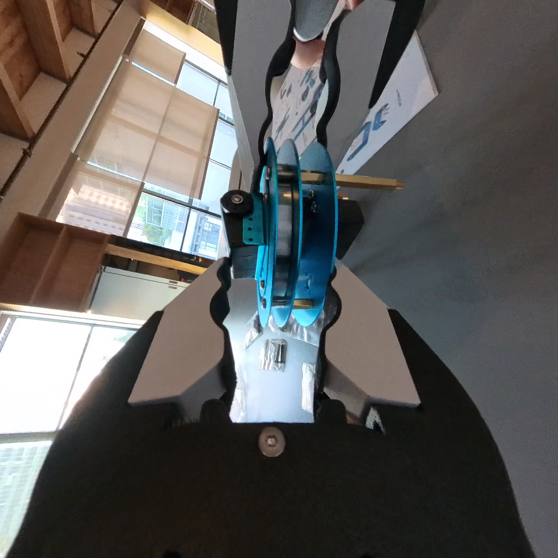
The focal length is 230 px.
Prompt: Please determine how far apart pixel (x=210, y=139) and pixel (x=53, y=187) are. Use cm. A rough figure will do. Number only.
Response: 273

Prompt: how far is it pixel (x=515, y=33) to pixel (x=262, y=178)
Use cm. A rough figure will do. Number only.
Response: 16

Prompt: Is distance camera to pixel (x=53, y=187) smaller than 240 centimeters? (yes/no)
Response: No

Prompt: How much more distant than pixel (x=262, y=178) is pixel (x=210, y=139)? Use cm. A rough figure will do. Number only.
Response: 448

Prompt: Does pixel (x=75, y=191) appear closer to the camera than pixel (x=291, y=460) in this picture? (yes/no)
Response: No

